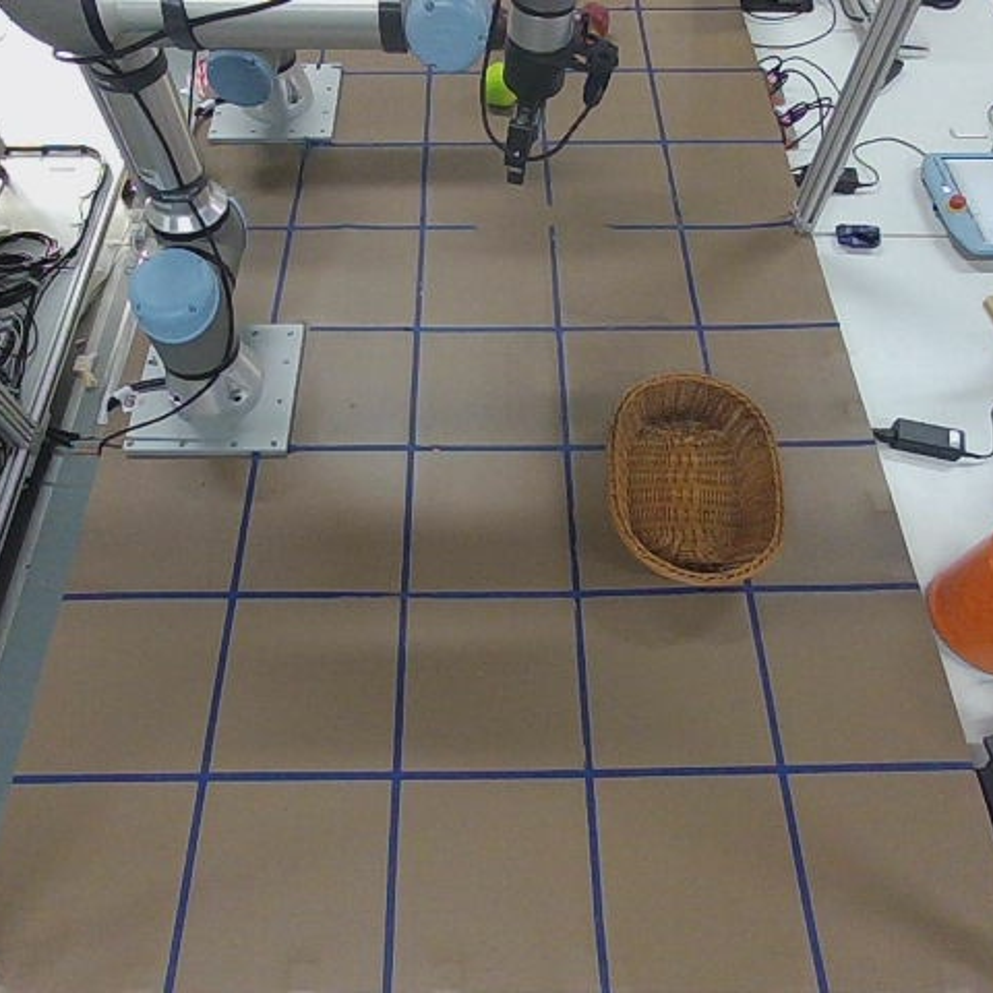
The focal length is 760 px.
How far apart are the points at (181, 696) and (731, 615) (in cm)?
74.3
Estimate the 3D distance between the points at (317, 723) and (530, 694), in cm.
27.7
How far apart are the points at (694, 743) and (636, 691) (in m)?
0.093
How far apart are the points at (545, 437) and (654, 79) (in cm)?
95.2
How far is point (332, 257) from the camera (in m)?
1.384
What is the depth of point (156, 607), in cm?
105.6
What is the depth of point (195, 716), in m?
0.982
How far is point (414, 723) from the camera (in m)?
0.979
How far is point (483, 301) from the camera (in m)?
1.335
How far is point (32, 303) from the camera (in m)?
2.201
